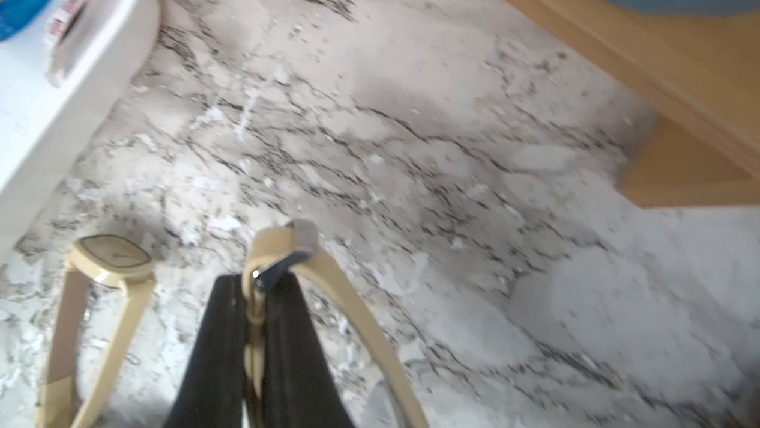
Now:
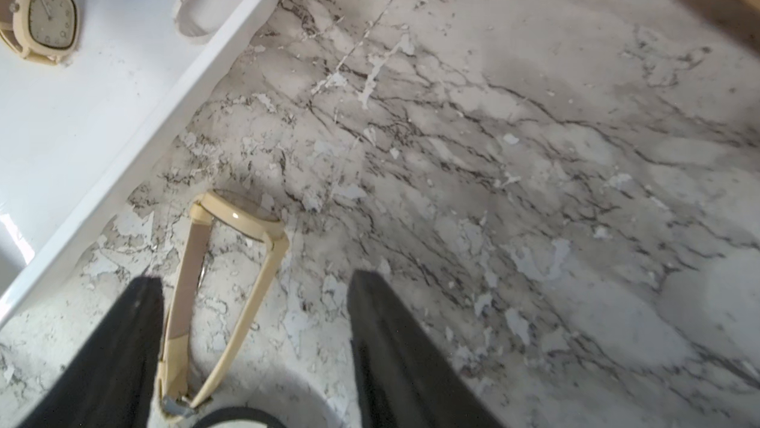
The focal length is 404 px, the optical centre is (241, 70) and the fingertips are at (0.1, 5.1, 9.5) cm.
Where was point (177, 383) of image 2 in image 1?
[57, 423]
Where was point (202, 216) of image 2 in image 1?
[75, 264]
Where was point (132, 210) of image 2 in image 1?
[22, 258]
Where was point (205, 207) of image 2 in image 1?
[72, 257]
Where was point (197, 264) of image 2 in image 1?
[77, 309]
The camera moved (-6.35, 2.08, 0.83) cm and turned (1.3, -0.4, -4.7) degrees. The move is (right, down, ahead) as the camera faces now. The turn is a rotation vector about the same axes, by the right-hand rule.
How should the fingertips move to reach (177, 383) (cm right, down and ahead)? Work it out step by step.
Match in image 1: (57, 423)
Lens distortion: small
Without the rotation = (57, 423) rotated by (-1.3, 0.4, 4.7) degrees = (28, 422)
Shift in x = 28 - 177 = -149 px
Pixels from centre = 28 - 241 = -213 px
Depth = (focal length * move right - pixels from centre * move ahead) / shift = (404 * (-6.35) - (-213) * 0.83) / (-149) = (-2565.4 - (-176.79)) / (-149) = -2388.61 / (-149) = 16.0 cm
Right of the camera ≈ -2.6 cm
Down from the camera ≈ 11.6 cm
From the fingertips = (right, down, depth) - fingertips = (-2.6, 11.6, 16.0) - (0.1, 5.1, 9.5) = (-2.7, 6.5, 6.5) cm
Between the fingers? no
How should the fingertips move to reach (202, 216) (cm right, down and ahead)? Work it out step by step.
Match in image 1: (75, 264)
Lens distortion: small
Without the rotation = (75, 264) rotated by (-1.3, 0.4, 4.7) degrees = (61, 260)
Shift in x = 61 - 202 = -141 px
Pixels from centre = 61 - 241 = -180 px
Depth = (focal length * move right - pixels from centre * move ahead) / shift = (404 * (-6.35) - (-180) * 0.83) / (-141) = (-2565.4 - (-149.4)) / (-141) = -2416 / (-141) = 17.1 cm
Right of the camera ≈ -1.7 cm
Down from the camera ≈ 5.8 cm
From the fingertips = (right, down, depth) - fingertips = (-1.7, 5.8, 17.1) - (0.1, 5.1, 9.5) = (-1.8, 0.7, 7.6) cm
Between the fingers? no
